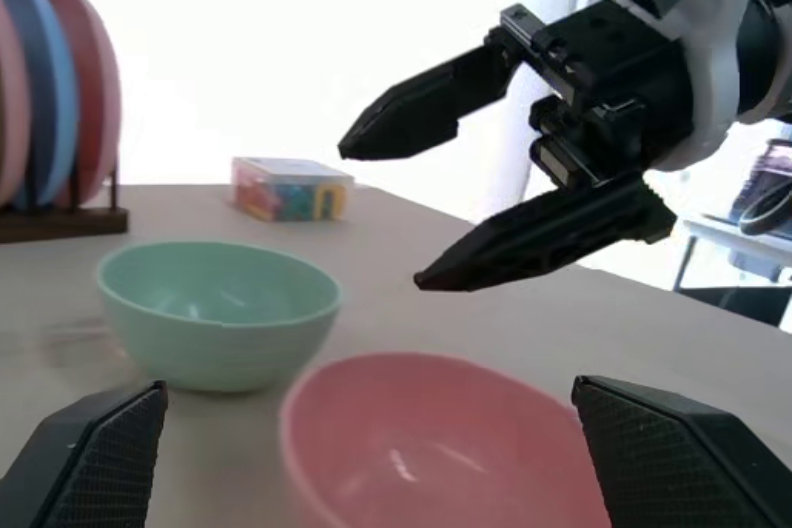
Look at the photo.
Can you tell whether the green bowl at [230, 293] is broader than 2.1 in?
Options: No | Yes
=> Yes
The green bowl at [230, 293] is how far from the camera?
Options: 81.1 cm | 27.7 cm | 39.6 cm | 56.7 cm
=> 39.6 cm
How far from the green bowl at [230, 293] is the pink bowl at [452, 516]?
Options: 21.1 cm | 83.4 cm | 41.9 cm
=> 21.1 cm
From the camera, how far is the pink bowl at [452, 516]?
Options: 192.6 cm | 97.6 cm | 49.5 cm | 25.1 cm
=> 25.1 cm
